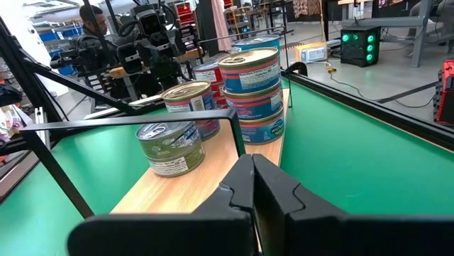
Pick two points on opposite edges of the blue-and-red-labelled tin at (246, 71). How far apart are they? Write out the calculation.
Actual span ≈ 8.1 cm
Edges: (222, 76), (278, 66)
Span in pixels = √((278 - 222)² + (76 - 66)²) = 57 px
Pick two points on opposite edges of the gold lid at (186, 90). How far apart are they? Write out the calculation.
Actual span ≈ 8.5 cm
Edges: (162, 97), (210, 84)
Span in pixels = √((210 - 162)² + (97 - 84)²) = 50 px
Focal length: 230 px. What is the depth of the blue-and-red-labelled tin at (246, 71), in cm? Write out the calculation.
Depth = focal length · actual span / span in pixels = 230 · 8.1 / 57 = 32.7 cm
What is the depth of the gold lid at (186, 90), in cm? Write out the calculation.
Depth = focal length · actual span / span in pixels = 230 · 8.5 / 50 = 39.1 cm
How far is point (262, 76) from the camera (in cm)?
31.7
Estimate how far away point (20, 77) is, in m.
0.634
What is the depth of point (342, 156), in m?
0.353
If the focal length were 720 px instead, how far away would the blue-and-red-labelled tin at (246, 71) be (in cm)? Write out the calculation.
Depth = focal length · actual span / span in pixels = 720 · 8.1 / 57 = 102.3 cm
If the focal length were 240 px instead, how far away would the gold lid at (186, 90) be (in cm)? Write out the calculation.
Depth = focal length · actual span / span in pixels = 240 · 8.5 / 50 = 40.8 cm
